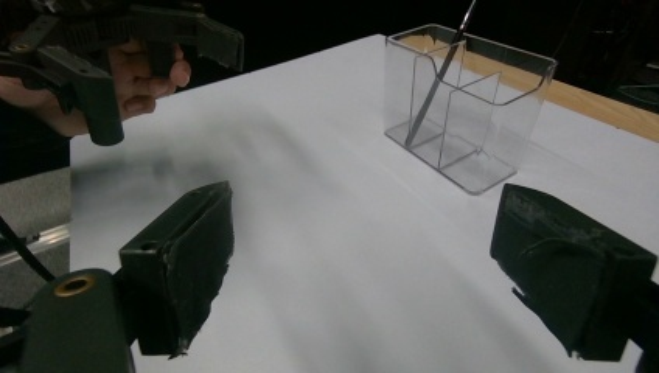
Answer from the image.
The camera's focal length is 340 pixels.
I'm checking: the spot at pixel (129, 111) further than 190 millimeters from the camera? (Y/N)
Y.
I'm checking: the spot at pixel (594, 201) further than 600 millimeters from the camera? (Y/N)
N.
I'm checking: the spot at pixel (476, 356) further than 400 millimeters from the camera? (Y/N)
N.
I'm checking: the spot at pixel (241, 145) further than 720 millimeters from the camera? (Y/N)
N.
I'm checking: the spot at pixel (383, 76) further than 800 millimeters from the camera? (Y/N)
N.
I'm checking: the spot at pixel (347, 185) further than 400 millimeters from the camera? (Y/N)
N.
